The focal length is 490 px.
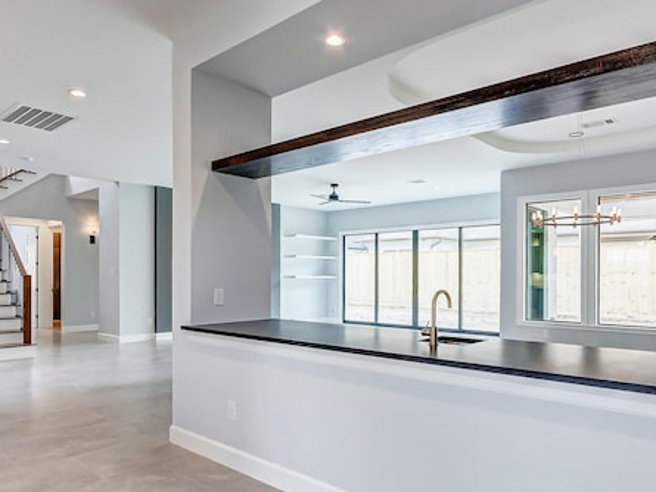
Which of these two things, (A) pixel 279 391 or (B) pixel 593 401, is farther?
(A) pixel 279 391

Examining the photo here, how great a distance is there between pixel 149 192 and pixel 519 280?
688cm

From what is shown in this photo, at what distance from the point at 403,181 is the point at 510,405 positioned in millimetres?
6493

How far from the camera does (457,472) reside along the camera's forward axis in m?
2.04

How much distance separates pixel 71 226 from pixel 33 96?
22.4ft

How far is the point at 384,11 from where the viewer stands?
2592 mm

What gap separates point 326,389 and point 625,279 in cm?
501

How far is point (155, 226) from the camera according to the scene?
9.58 m

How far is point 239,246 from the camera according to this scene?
12.0 ft

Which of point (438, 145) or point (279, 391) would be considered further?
point (438, 145)

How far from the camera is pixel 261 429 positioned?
9.71 feet

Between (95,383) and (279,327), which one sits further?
(95,383)

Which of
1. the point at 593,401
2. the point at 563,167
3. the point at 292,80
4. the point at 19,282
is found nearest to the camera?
the point at 593,401

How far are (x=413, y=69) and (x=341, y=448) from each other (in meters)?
3.13

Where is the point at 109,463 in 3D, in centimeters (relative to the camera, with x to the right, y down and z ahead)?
(-143, 144, 325)

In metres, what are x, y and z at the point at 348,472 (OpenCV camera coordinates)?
(0.11, 1.17, 2.48)

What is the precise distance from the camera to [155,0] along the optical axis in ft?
10.3

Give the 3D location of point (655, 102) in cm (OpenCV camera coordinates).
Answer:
(311, -136, 452)

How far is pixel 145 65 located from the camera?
4050mm

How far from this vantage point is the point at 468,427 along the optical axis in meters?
2.01

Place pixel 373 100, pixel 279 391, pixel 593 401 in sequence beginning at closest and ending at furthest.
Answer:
pixel 593 401, pixel 279 391, pixel 373 100

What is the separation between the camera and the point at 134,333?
9154 millimetres

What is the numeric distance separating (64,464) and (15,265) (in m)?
5.66
